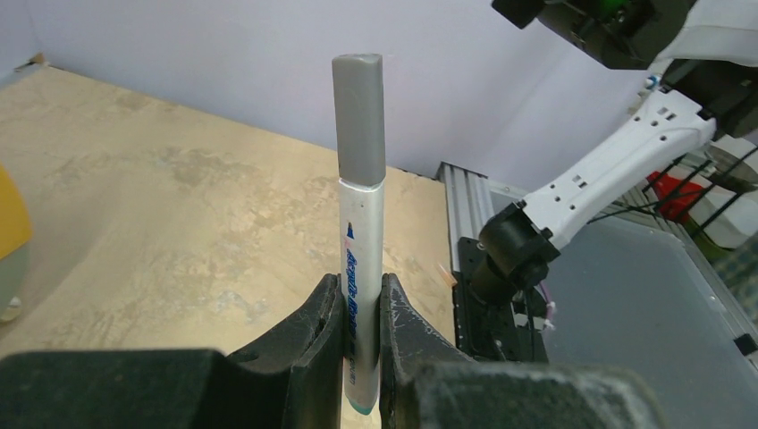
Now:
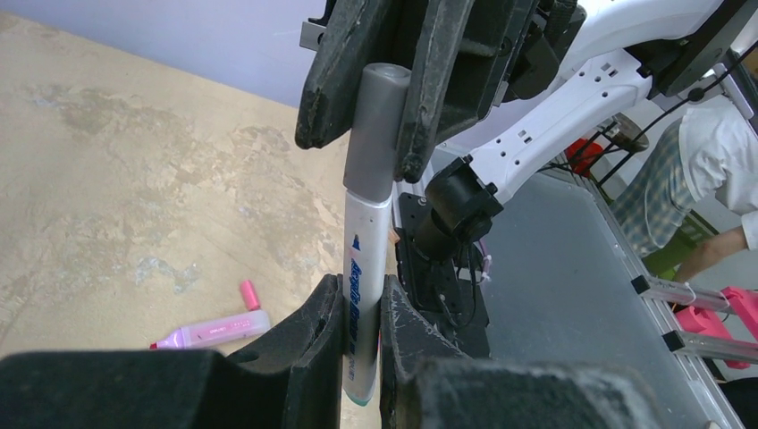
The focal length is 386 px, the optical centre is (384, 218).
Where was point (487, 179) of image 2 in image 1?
[542, 224]
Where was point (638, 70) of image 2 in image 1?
[698, 112]
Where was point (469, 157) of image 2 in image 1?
[523, 203]
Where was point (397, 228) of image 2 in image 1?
[455, 271]
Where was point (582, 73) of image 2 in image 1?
[637, 118]
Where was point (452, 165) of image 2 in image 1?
[506, 211]
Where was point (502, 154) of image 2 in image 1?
[557, 199]
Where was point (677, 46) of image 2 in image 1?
[742, 85]
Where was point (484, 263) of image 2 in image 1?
[547, 310]
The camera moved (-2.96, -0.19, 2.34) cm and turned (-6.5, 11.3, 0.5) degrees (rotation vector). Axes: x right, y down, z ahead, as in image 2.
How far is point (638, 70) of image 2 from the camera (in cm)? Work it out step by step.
In image 1: (698, 112)
Lens distortion: small
Corrected for the turn = (698, 112) rotated by (6.5, -11.3, -0.5) degrees = (595, 78)
Parallax in x = 595 - 638 = -43 px
Pixels from centre = 595 - 384 = 211 px
Depth = (focal length · move right - pixels from centre · move ahead) / parallax = (386 · (-2.96) - 211 · 2.34) / (-43) = (-1142.56 - 493.74) / (-43) = -1636.3 / (-43) = 38.1 cm
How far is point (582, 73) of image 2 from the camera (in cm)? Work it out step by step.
In image 1: (637, 118)
Lens distortion: small
Corrected for the turn = (637, 118) rotated by (6.5, -11.3, -0.5) degrees = (545, 81)
Parallax in x = 545 - 582 = -37 px
Pixels from centre = 545 - 384 = 161 px
Depth = (focal length · move right - pixels from centre · move ahead) / parallax = (386 · (-2.96) - 161 · 2.34) / (-37) = (-1142.56 - 376.74) / (-37) = -1519.3 / (-37) = 41.1 cm
